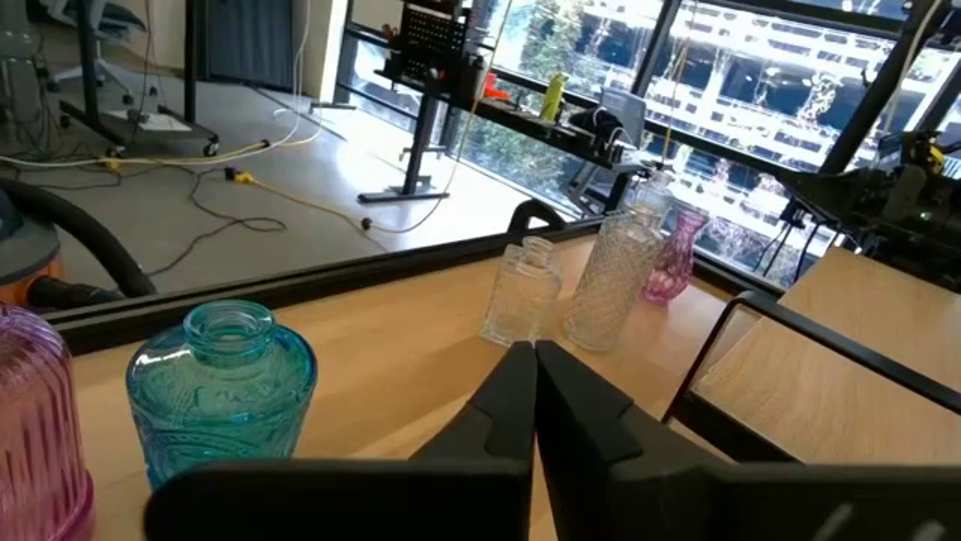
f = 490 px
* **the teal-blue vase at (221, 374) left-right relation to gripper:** left
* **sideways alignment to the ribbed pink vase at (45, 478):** left 6.5 inches
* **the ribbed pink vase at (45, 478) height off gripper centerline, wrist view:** down 2.8 inches
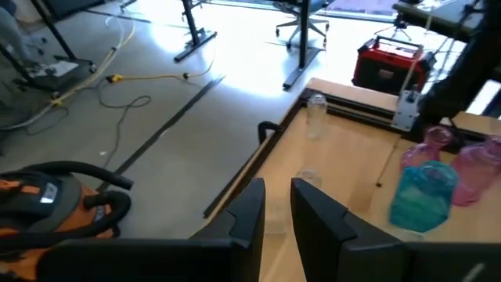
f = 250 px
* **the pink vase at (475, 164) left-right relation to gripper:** right
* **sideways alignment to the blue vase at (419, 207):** right 8.6 inches
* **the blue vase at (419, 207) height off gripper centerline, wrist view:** down 5.7 inches
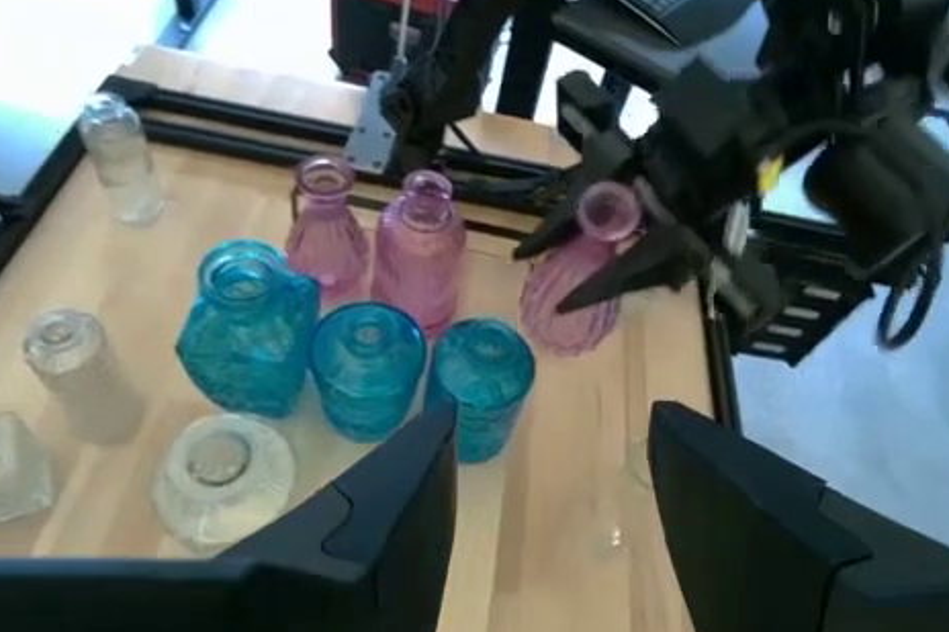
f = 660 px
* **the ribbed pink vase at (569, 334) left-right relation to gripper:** right
